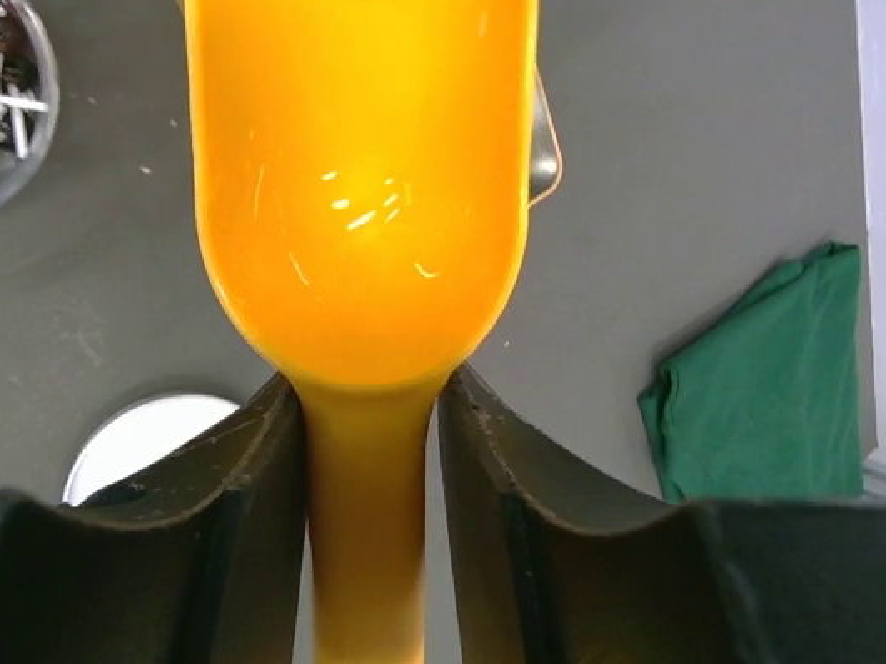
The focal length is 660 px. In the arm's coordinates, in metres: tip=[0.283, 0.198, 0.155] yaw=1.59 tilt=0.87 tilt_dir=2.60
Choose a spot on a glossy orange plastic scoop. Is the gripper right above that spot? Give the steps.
Glossy orange plastic scoop: at (364, 89)
Spot straight below the gripper: (198, 281)
Error right in the image ≈ -0.017 m, after correcting for the viewing angle (in raw pixels, the point is right of the landing spot)
Error up in the image ≈ 0.058 m
Image right, in the arm's axes = (cos(yaw), sin(yaw)) = (cos(1.59), sin(1.59)) = (-0.019, 1.000)
Image up, in the arm's axes = (-sin(yaw), cos(yaw)) = (-1.000, -0.019)
Move = error right × image right + error up × image up = -0.017 × (-0.019, 1.000) + 0.058 × (-1.000, -0.019) = (-0.058, -0.018) m
New position = tip + move = (0.283, 0.198) + (-0.058, -0.018) = (0.225, 0.180) m
Distance to move = √((-0.058)² + (-0.018)²) = 0.061 m
Lined up (within 0.02 m)? 0.061 ≥ 0.02, so no
